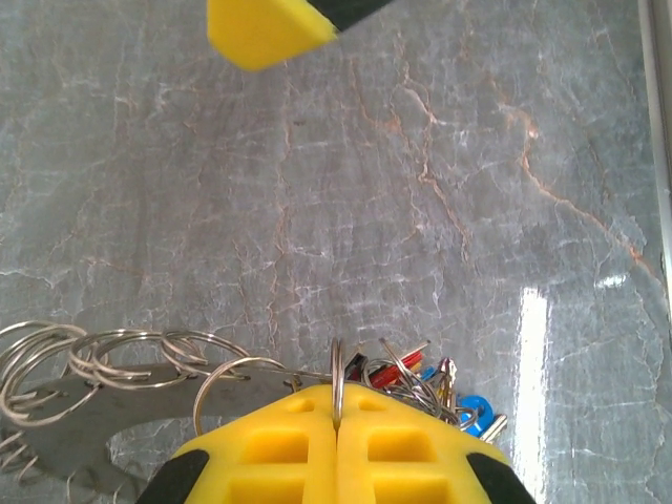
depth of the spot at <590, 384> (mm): 207
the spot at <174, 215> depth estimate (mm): 252
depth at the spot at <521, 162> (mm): 262
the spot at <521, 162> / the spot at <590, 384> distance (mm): 136
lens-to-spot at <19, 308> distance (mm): 230
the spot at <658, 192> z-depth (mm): 251
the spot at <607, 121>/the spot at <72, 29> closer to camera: spot at <607, 121>
